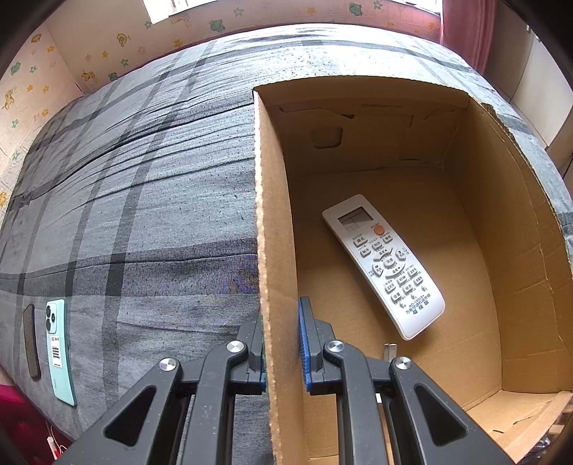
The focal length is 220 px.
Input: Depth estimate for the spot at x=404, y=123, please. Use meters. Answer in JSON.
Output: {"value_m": 0.165}
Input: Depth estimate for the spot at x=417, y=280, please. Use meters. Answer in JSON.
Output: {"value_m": 0.146}
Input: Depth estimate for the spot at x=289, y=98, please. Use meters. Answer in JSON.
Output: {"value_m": 0.146}
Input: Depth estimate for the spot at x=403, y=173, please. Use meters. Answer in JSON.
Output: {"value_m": 0.213}
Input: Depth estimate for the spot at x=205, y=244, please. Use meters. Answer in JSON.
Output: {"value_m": 0.208}
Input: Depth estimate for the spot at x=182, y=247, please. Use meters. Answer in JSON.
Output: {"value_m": 0.210}
